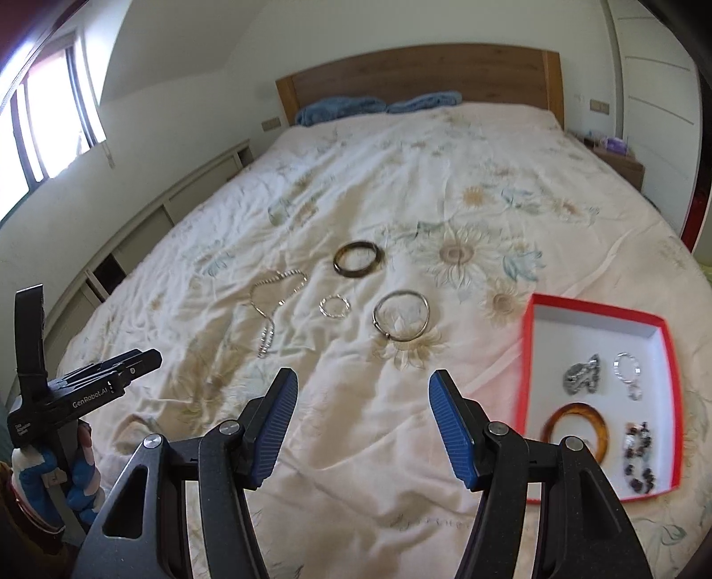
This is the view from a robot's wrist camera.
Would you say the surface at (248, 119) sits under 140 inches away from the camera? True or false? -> True.
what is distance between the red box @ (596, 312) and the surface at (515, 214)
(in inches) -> 10.1 inches.
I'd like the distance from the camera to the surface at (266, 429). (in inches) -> 2.9 inches.
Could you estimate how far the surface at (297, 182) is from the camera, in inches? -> 29.3 inches.
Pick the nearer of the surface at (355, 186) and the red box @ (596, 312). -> The red box @ (596, 312).
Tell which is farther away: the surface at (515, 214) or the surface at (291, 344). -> The surface at (515, 214).
